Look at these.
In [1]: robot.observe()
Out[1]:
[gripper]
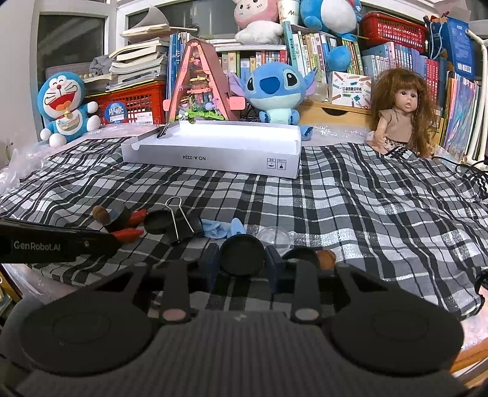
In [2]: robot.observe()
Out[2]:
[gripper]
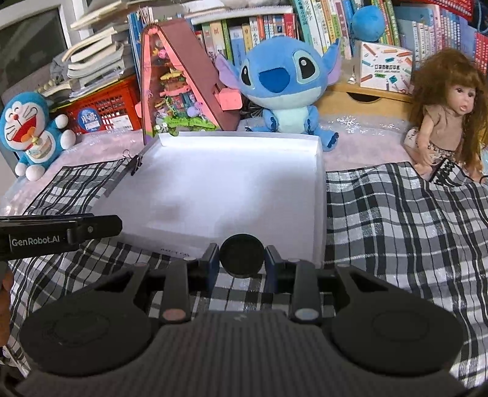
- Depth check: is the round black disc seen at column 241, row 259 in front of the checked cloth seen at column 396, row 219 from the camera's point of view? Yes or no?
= yes
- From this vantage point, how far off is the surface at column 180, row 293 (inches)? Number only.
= 2.6
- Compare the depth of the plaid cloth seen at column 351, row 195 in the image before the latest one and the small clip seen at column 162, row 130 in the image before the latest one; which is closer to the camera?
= plaid cloth
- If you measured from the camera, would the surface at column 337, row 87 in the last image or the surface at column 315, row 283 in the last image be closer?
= surface at column 315, row 283 in the last image
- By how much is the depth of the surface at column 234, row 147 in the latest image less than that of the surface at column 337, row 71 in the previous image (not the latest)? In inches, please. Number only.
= 5.8
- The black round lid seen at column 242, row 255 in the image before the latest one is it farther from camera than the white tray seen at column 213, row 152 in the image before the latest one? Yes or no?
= no
